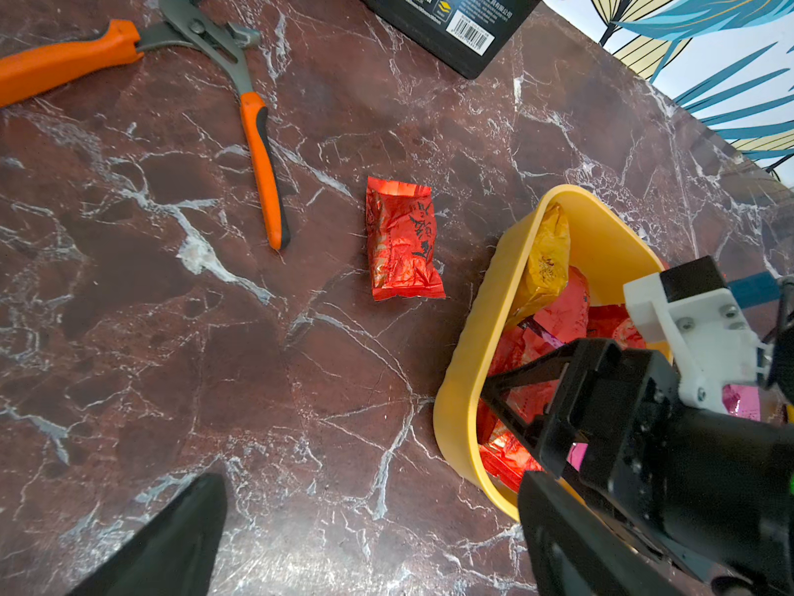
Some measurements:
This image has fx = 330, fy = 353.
For the TCP to aim directly at the orange-handled pliers, the required in-plane correction is 0.204 meters left and 0.107 meters up.
Moving straight along its axis, the tool tip reaches the level of the orange-handled pliers after 0.162 meters.
For the fingers to point right at the red tea bag seen at column 400, row 212, the wrist-cam view says move up.
With respect to the fingers, the red tea bag seen at column 400, row 212 is located on the right.
